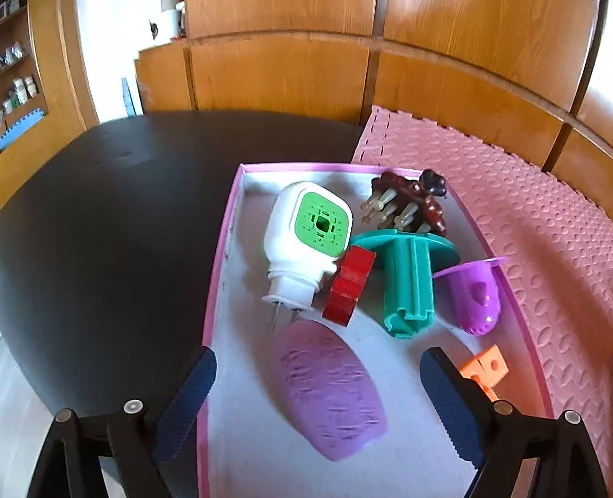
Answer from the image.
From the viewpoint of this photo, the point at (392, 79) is 15.6 inches away.
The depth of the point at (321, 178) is 9.1 inches.
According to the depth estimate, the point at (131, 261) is 9.4 inches from the camera.
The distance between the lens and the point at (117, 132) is 19.5 inches.
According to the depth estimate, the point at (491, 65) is 12.0 inches from the camera.
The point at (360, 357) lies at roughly 5.8 inches from the camera.
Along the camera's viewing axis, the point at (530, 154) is 14.8 inches out.
